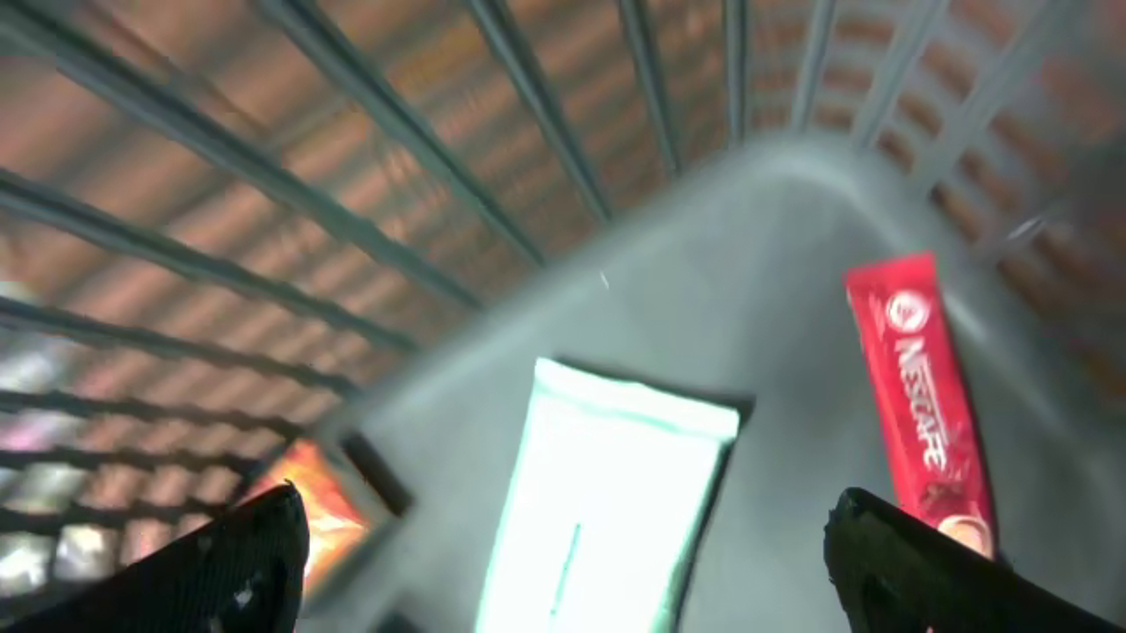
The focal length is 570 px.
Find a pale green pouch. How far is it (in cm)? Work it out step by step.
Location: (627, 442)
Endpoints: (509, 494), (698, 538)
Size in the image = √((698 − 509)² + (538 − 494)²) = 194 px
Physical size ≈ 8.9 cm
Depth = focal length × physical size / size in the image = 570 × 8.9 / 194 = 26.1 cm
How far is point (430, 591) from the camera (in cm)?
27.2
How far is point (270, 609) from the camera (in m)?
0.085
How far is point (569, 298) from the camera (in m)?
0.287
